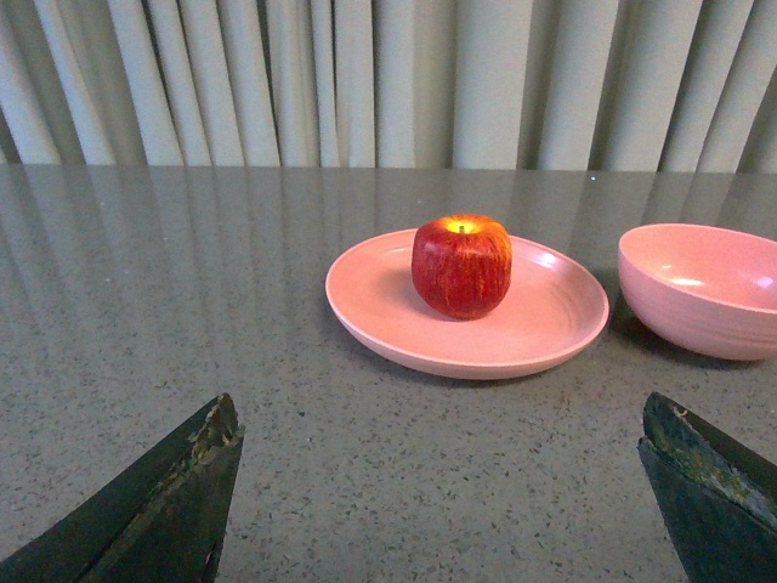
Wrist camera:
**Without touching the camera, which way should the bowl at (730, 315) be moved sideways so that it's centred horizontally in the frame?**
left

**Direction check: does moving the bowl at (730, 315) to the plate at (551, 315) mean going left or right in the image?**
left

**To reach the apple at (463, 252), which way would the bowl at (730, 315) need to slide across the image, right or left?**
left

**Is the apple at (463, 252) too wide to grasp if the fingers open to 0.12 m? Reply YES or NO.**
NO

